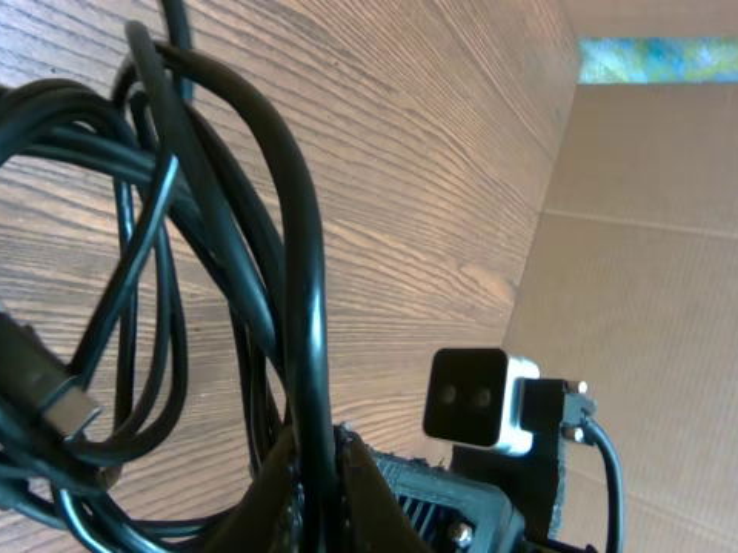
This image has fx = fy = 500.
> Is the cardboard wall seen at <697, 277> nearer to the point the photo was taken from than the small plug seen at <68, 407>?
No
